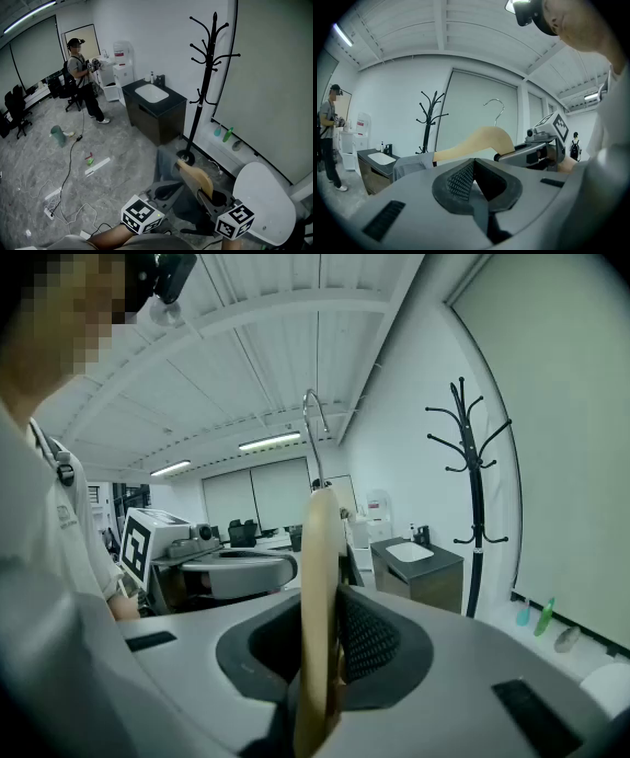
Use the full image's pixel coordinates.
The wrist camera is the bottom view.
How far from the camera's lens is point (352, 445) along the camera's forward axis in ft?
11.01

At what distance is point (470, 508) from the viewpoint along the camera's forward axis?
0.81m

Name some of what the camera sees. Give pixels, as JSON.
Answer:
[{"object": "metal hook", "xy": [316, 462]}]

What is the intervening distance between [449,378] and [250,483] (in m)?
4.69

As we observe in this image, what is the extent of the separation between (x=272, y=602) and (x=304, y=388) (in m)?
2.66

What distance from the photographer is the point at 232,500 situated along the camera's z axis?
458.0 cm

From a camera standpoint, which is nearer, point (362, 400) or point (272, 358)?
point (272, 358)

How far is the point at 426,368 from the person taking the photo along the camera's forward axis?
0.87 metres

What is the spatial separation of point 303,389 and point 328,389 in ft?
1.32

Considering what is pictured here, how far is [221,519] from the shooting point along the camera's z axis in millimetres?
4613

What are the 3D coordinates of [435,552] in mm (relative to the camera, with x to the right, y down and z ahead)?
(952, 378, 1104)

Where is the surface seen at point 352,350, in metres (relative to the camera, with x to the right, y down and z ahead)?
(0.403, -1.756, 1.403)

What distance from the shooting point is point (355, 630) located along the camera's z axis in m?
0.08

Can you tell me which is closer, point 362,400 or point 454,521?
point 454,521

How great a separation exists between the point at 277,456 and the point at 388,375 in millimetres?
3463

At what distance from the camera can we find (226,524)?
4.62 meters

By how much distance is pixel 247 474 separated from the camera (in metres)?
4.52

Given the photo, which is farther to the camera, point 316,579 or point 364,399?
point 364,399
